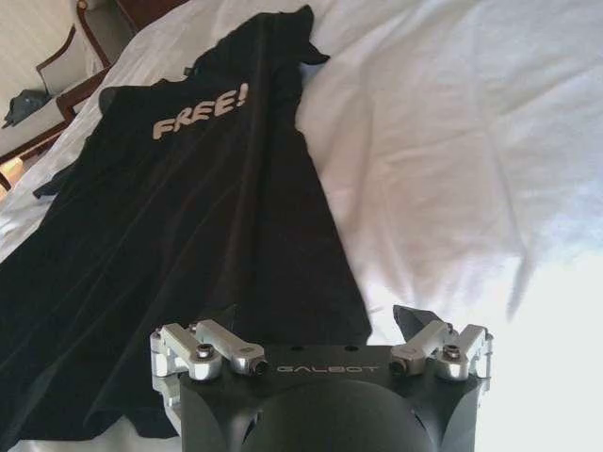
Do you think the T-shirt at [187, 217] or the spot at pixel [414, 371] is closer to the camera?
spot at pixel [414, 371]
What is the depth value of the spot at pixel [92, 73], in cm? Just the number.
286.5
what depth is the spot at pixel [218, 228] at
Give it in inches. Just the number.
13.2
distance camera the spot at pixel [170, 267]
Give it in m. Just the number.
0.333
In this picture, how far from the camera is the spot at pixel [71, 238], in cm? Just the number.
44.8
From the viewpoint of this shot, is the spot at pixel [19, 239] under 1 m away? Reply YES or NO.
YES
